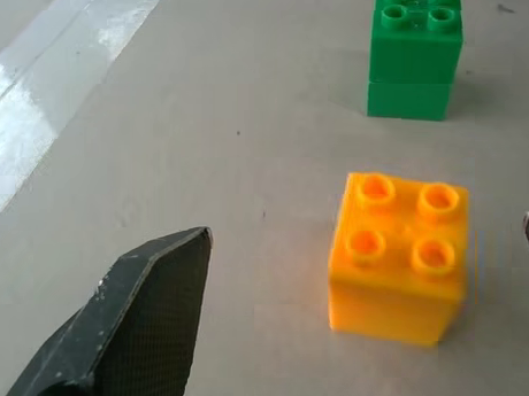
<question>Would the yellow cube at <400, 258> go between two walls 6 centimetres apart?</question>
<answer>yes</answer>
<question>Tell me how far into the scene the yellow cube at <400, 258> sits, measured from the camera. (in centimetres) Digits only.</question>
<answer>10.3</answer>
